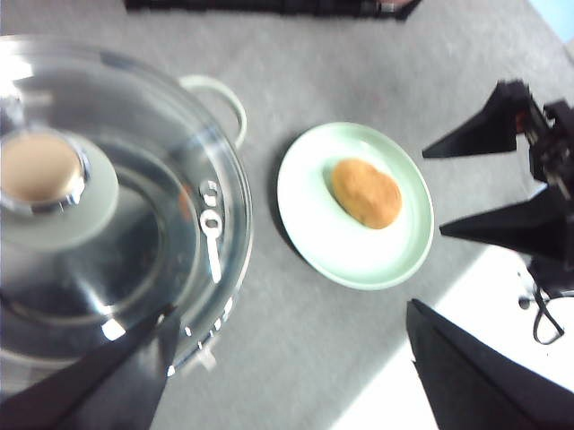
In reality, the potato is 6 cm wide.
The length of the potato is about 9 cm.
